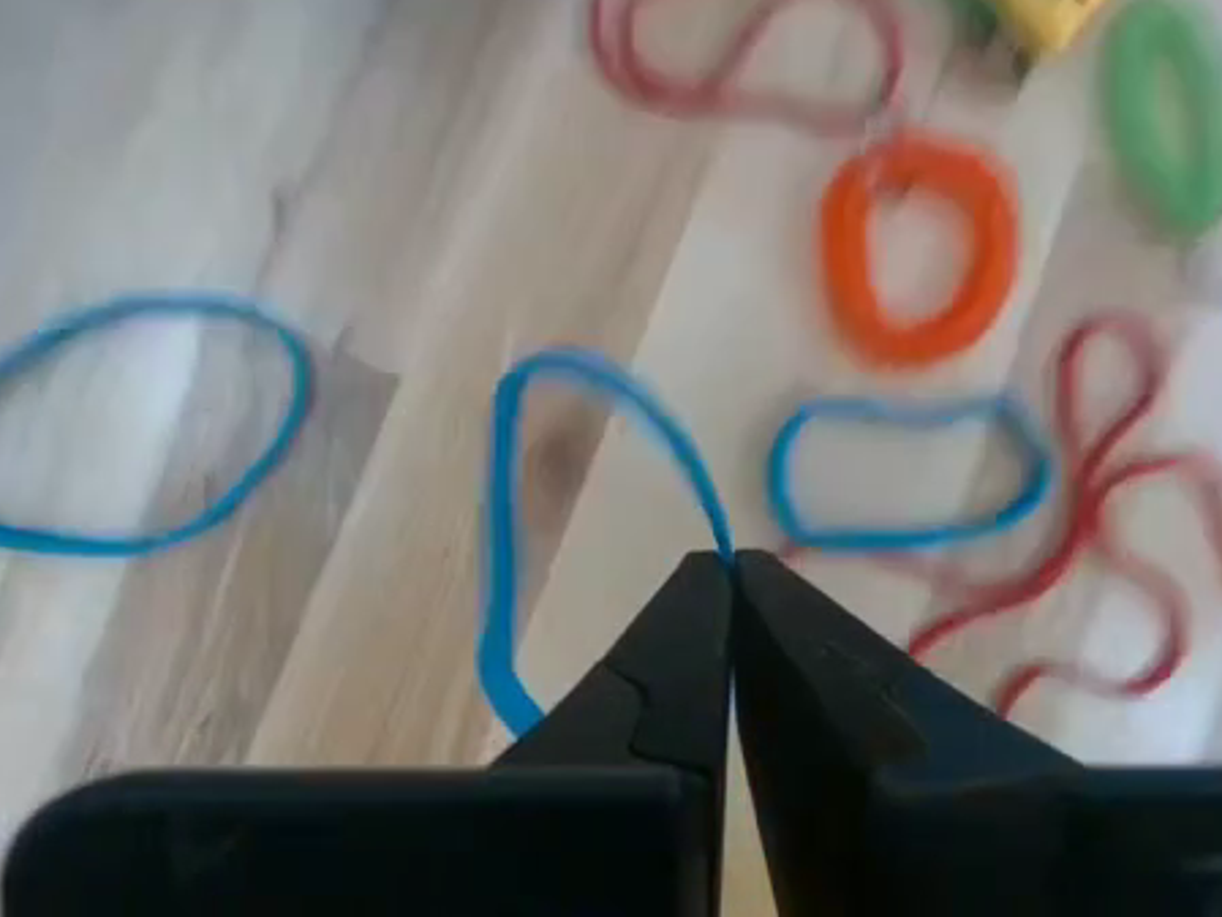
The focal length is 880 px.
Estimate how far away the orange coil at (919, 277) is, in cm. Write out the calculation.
Real span: about 5.3 cm
Edges: (919, 140), (919, 363)
Span in the image = 363 - 140 = 223 px
Distance = focal length * real span / span in the image = 880 * 5.3 / 223 = 20.9 cm
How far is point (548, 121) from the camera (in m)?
0.189
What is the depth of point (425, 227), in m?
0.182
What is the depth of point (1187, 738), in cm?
22.5
